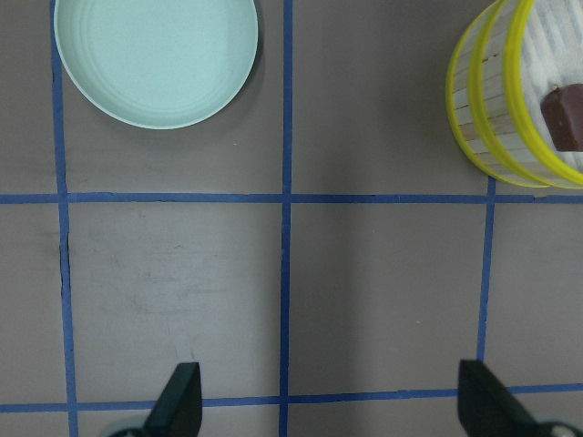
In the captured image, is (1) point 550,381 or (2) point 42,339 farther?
(1) point 550,381

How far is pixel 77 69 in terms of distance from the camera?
42.4 cm

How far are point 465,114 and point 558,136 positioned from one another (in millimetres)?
90

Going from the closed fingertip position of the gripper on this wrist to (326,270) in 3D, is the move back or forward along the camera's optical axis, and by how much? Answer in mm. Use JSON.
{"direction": "forward", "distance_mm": 326}

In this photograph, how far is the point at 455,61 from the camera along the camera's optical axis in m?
0.457

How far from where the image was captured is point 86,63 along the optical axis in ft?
1.418

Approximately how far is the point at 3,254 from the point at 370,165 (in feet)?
1.355

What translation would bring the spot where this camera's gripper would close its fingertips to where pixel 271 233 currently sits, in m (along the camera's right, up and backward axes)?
(-0.039, 0.041, -0.316)

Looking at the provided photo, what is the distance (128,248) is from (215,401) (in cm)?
20.4

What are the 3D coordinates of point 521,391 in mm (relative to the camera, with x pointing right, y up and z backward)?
(283, -219, -526)

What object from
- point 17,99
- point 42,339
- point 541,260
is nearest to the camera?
point 17,99

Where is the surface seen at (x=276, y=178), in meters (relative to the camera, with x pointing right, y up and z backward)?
(-0.021, 0.043, -0.471)

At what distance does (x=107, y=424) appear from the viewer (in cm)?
48.3

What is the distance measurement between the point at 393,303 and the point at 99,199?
351mm

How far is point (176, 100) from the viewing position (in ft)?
1.471

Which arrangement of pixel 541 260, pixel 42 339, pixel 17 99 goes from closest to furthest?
pixel 17 99 → pixel 42 339 → pixel 541 260

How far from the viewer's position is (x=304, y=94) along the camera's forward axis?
0.463m

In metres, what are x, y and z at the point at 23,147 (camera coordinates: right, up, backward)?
(-0.287, 0.074, -0.443)

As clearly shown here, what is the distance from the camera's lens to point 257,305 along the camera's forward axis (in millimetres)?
484

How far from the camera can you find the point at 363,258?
0.489m

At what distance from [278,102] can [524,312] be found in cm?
38.9

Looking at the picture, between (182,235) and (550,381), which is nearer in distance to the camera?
(182,235)

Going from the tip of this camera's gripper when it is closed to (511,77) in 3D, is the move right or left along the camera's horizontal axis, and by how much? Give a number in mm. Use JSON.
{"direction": "right", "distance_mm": 172}

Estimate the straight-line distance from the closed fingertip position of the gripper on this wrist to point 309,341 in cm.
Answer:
34.5

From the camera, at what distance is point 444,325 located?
0.507m

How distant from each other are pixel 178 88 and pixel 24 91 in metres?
0.159

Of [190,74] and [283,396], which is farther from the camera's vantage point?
[283,396]
